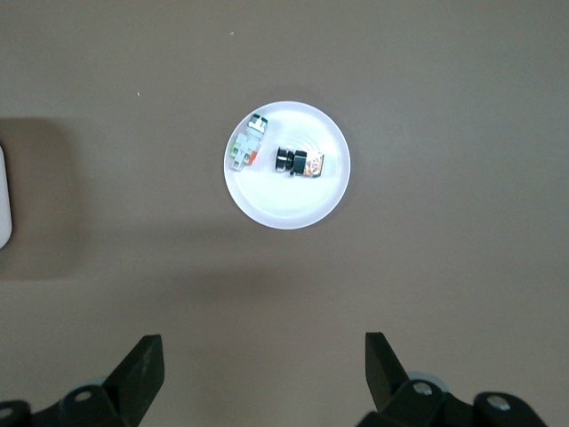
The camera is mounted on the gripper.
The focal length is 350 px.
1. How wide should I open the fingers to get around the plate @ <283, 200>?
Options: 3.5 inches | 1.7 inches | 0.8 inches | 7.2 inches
7.2 inches
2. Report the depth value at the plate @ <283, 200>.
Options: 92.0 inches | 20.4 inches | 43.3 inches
20.4 inches
